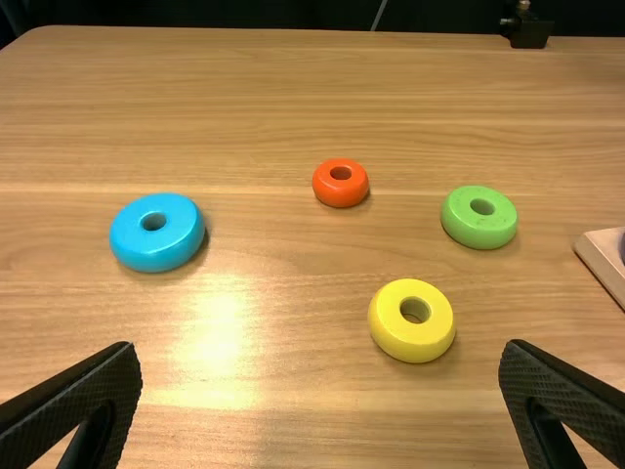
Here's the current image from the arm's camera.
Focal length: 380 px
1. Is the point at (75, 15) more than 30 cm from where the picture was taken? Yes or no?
yes
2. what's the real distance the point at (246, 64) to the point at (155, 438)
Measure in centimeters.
That's roughly 41.3 cm.
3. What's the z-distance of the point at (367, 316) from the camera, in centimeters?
It's about 23.0 cm away.
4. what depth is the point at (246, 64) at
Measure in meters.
I'd say 0.462 m.
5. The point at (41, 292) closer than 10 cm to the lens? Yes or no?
no
